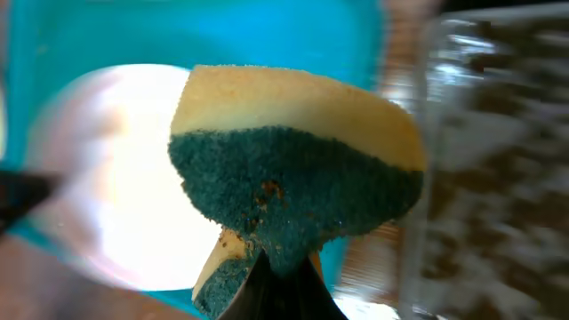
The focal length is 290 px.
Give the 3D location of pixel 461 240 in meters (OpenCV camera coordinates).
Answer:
(0.125, 0.057, 0.198)

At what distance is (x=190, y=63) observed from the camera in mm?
264

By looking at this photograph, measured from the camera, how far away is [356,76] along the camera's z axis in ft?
0.701

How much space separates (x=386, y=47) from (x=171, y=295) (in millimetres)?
296

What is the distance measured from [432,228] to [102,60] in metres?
0.345

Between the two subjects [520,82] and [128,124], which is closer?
[520,82]

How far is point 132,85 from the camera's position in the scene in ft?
0.944

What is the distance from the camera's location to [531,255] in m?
0.185

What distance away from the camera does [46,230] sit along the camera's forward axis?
1.136 feet

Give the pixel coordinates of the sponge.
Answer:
(293, 169)

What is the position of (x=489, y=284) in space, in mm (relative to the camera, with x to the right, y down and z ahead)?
(141, 85, 194)

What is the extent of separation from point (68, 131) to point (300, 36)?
281 mm

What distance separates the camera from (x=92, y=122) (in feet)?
1.015

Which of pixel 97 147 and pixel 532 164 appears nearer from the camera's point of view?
pixel 532 164

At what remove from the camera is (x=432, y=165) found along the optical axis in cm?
20.1

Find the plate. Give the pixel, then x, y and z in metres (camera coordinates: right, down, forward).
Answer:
[116,178], at (-0.175, 0.020, 0.303)

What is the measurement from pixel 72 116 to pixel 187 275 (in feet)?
0.712

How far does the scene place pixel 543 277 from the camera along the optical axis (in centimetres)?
18.4

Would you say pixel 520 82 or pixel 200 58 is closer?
pixel 520 82
